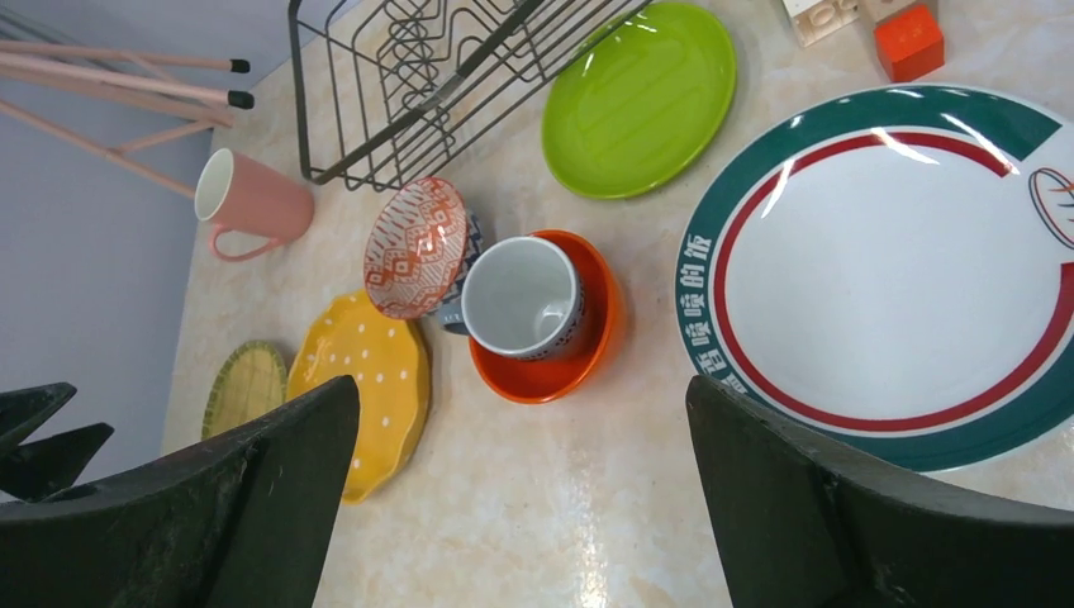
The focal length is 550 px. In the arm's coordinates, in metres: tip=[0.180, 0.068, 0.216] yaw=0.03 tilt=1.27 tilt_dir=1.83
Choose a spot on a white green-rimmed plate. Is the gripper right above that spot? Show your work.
White green-rimmed plate: at (874, 271)
Going straight down, the gripper lands at: (742, 437)
Offset right in the image ≈ 0.079 m
Offset up in the image ≈ 0.080 m
Image right, in the arm's axes = (cos(yaw), sin(yaw)) = (cos(0.03), sin(0.03)) = (1.000, 0.030)
Image up, in the arm's axes = (-sin(yaw), cos(yaw)) = (-0.030, 1.000)
Move = offset right × image right + offset up × image up = 0.079 × (1.000, 0.030) + 0.080 × (-0.030, 1.000) = (0.077, 0.082) m
Goal = tip + move = (0.180, 0.068) + (0.077, 0.082) = (0.257, 0.150) m
Distance to move = √(0.077² + 0.082²) = 0.112 m
Lined up (within 0.02 m)? 0.112 ≥ 0.02, so no
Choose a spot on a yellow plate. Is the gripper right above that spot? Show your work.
Yellow plate: at (364, 345)
Going straight down, the gripper lands at: (742, 437)
Offset right in the image ≈ -0.335 m
Offset up in the image ≈ 0.102 m
Image right, in the arm's axes = (cos(yaw), sin(yaw)) = (cos(0.03), sin(0.03)) = (1.000, 0.030)
Image up, in the arm's axes = (-sin(yaw), cos(yaw)) = (-0.030, 1.000)
Move = offset right × image right + offset up × image up = -0.335 × (1.000, 0.030) + 0.102 × (-0.030, 1.000) = (-0.338, 0.092) m
Goal = tip + move = (0.180, 0.068) + (-0.338, 0.092) = (-0.158, 0.160) m
Distance to move = √((-0.338)² + 0.092²) = 0.350 m
Lined up (within 0.02 m)? 0.350 ≥ 0.02, so no
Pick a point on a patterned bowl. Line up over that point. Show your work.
Patterned bowl: at (416, 250)
Going straight down, the gripper lands at: (742, 437)
Offset right in the image ≈ -0.256 m
Offset up in the image ≈ 0.175 m
Image right, in the arm's axes = (cos(yaw), sin(yaw)) = (cos(0.03), sin(0.03)) = (1.000, 0.030)
Image up, in the arm's axes = (-sin(yaw), cos(yaw)) = (-0.030, 1.000)
Move = offset right × image right + offset up × image up = -0.256 × (1.000, 0.030) + 0.175 × (-0.030, 1.000) = (-0.261, 0.167) m
Goal = tip + move = (0.180, 0.068) + (-0.261, 0.167) = (-0.081, 0.235) m
Distance to move = √((-0.261)² + 0.167²) = 0.310 m
Lined up before the move (within 0.02 m)? 0.310 ≥ 0.02, so no
